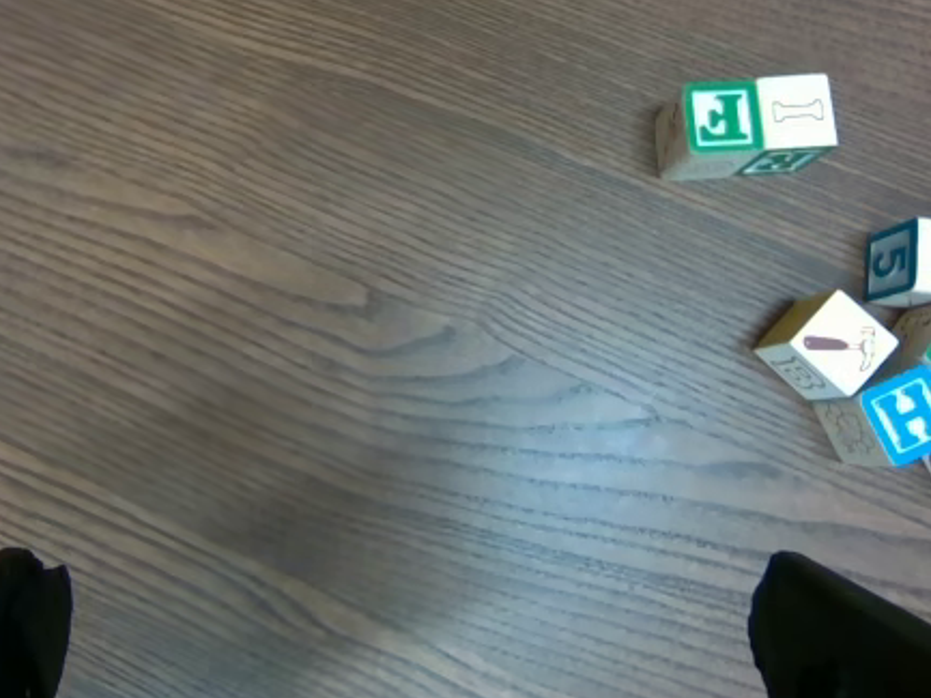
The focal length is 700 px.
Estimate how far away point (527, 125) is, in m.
0.309
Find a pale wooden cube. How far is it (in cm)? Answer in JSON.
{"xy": [826, 344], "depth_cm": 26.5}
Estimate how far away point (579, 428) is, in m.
0.291
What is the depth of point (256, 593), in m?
0.284
